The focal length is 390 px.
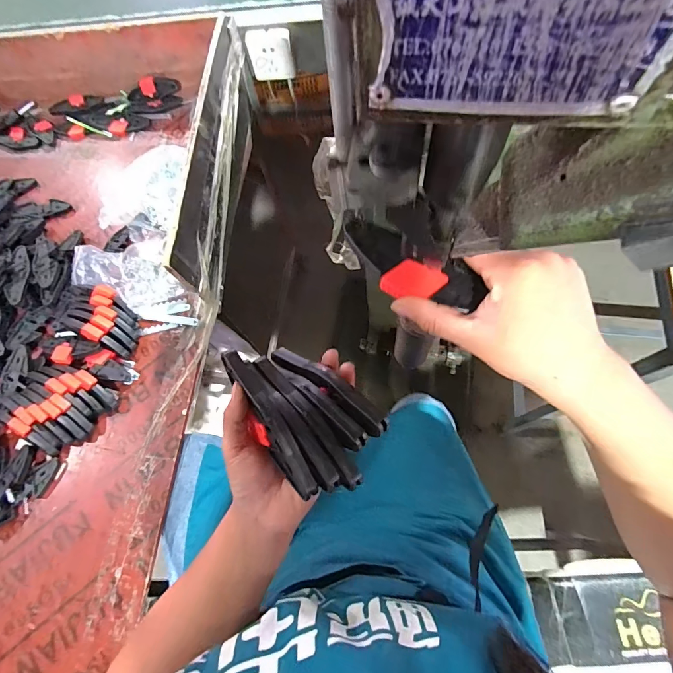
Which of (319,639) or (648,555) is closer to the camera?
(319,639)

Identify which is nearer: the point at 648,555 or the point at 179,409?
the point at 648,555

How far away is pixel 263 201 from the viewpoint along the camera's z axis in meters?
1.607

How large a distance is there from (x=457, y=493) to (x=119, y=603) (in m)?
0.482

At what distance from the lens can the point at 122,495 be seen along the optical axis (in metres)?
0.571

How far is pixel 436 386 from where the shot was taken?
1229mm

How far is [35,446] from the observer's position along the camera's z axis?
60.2 cm

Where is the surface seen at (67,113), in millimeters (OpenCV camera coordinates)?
(-611, -505, 842)

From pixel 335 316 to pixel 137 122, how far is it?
32.13 inches

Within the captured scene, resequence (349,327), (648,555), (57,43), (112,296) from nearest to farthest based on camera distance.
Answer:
(648,555) < (112,296) < (57,43) < (349,327)

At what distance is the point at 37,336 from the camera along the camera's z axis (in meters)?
0.674

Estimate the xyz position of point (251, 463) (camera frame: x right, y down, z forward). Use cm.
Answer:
(-7.1, 10.5, 32.1)

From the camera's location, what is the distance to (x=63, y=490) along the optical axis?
583mm

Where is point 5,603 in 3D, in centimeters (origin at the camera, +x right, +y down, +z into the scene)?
(-46.2, 37.2, 53.2)

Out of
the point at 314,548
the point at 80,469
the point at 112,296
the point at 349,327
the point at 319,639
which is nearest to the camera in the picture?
the point at 319,639

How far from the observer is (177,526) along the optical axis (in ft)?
1.859

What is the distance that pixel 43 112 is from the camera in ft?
2.826

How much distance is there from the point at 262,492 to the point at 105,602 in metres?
0.396

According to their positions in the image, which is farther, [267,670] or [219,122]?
[219,122]

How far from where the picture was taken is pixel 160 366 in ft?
2.117

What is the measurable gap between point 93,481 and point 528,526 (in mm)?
1164

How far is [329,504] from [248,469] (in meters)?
0.320

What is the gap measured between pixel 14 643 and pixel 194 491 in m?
0.288
